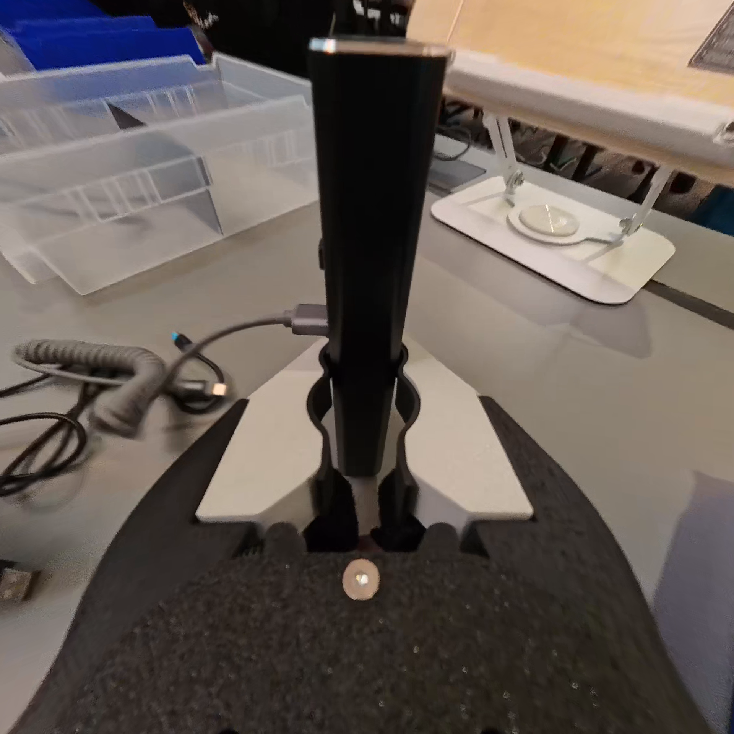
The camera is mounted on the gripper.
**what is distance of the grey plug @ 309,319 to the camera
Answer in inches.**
approx. 4.8 in

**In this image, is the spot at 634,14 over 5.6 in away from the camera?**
yep

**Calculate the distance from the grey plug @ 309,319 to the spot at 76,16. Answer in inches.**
approx. 62.2 in

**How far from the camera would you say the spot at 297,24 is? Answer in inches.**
approx. 35.9 in

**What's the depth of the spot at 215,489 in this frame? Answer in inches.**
approx. 2.7 in

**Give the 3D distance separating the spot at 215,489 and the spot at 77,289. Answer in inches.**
approx. 11.5 in

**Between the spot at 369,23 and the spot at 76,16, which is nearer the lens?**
the spot at 76,16

